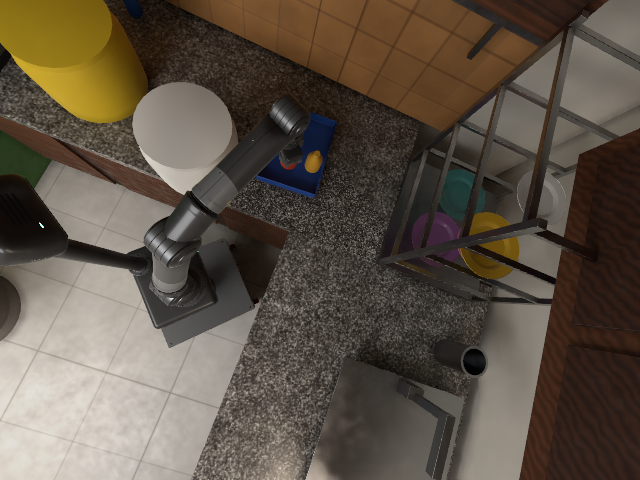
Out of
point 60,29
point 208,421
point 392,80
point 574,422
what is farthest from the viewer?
point 208,421

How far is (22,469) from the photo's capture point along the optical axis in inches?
67.72

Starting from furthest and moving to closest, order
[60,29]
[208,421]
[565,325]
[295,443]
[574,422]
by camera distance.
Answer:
[208,421] → [295,443] → [60,29] → [565,325] → [574,422]

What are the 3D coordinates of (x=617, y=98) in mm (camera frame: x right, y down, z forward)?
(1110, -528, 1149)

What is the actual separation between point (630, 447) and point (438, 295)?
36.46 inches

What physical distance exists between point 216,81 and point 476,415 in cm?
181.8

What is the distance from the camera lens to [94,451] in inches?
70.70

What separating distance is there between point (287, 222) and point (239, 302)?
2.422ft

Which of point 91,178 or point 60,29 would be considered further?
point 91,178

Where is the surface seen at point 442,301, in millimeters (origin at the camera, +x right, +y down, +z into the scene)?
(548, 275, 1378)

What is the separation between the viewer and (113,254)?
97.0cm

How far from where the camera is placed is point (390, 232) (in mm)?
1351

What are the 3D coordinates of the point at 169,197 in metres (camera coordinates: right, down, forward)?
(-0.853, -0.241, 1.746)

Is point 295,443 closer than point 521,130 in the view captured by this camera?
Yes

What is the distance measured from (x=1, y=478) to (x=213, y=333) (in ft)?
4.293

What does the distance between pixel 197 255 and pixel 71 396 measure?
4.510ft

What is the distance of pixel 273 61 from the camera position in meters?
1.408

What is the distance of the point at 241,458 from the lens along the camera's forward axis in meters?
1.128

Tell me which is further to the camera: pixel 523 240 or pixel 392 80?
pixel 523 240

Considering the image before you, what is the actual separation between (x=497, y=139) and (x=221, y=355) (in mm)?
1921

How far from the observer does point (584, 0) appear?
683mm

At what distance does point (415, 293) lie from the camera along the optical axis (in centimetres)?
136.0

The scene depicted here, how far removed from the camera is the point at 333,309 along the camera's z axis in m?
1.280
